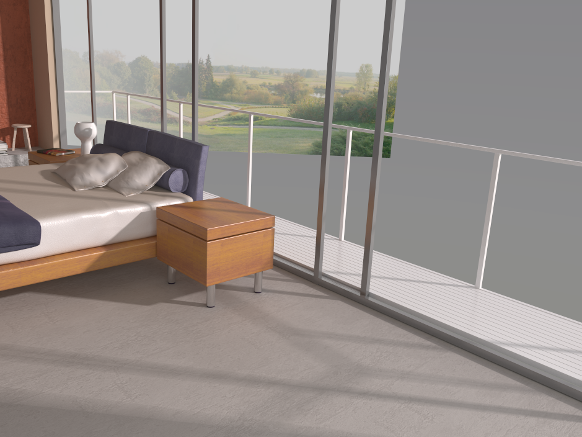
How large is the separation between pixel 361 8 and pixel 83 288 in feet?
71.8

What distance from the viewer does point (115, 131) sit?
17.1ft

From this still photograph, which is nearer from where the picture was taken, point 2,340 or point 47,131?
point 2,340

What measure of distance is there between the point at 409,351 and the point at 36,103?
21.4ft

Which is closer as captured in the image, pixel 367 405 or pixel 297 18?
pixel 367 405

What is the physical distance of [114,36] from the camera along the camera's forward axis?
22872 mm

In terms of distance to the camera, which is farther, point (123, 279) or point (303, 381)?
point (123, 279)

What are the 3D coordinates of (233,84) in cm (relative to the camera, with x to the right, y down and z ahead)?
(-246, -577, 2367)

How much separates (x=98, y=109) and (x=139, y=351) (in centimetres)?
2256

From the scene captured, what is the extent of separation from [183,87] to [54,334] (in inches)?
850

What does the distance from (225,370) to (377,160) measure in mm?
1619

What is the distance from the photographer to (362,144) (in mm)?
24712

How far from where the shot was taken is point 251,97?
2387cm

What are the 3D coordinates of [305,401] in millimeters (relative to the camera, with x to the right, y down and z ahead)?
(69, 886, 2680)

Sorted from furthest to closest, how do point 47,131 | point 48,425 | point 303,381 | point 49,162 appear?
point 47,131 → point 49,162 → point 303,381 → point 48,425

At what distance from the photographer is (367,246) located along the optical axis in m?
3.72

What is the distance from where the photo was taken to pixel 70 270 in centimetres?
356

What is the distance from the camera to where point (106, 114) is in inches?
934

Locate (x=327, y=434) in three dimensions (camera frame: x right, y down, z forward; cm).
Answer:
(16, 96, 245)

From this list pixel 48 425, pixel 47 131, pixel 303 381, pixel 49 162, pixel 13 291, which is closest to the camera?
pixel 48 425

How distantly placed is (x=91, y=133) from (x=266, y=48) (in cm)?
1899

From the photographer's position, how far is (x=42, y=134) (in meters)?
7.61

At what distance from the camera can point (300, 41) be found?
23347 millimetres
